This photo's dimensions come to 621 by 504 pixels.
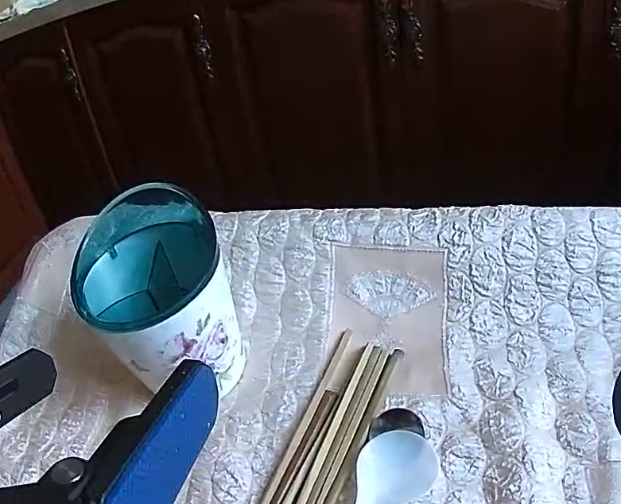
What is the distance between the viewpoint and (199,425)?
110 millimetres

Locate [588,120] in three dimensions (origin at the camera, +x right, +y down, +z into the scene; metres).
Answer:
(0.602, -0.291, 0.929)

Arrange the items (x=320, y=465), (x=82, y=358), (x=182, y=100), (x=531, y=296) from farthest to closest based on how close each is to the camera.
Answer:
(x=182, y=100), (x=82, y=358), (x=531, y=296), (x=320, y=465)

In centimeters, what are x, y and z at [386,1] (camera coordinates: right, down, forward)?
(13.3, -49.4, 87.2)

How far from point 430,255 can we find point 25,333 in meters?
0.428

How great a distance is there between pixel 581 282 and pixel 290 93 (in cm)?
83.0

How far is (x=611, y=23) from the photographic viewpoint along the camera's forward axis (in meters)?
0.775

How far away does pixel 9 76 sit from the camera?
1.148 metres

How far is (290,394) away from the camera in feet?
1.244

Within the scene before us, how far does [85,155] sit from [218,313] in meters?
1.115

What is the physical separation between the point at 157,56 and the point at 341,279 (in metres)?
0.863

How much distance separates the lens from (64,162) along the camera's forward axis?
1.290 m

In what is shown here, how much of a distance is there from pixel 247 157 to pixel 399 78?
41.8cm

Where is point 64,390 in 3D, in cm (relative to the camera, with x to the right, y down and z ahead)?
(-23.9, 13.0, 41.3)

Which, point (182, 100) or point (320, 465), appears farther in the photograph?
point (182, 100)

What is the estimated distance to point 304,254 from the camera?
1.476 ft

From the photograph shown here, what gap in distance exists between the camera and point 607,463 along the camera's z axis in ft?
0.878

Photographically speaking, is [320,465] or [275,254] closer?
[320,465]

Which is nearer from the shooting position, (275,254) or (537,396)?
(537,396)

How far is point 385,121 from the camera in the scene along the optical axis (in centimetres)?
105.1

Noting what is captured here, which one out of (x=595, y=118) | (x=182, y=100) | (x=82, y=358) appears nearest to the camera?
(x=82, y=358)

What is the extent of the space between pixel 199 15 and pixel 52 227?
89.8cm

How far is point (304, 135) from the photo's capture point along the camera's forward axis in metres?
1.119
